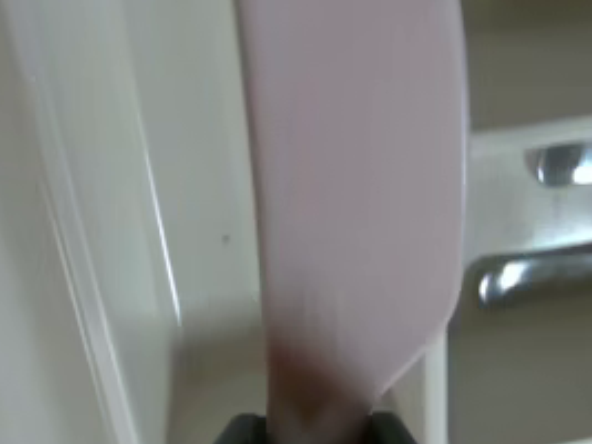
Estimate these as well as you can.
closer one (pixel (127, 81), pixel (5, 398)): Pixel (127, 81)
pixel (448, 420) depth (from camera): 0.221 m
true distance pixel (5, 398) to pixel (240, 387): 0.075 m
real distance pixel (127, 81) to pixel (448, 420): 0.138 m
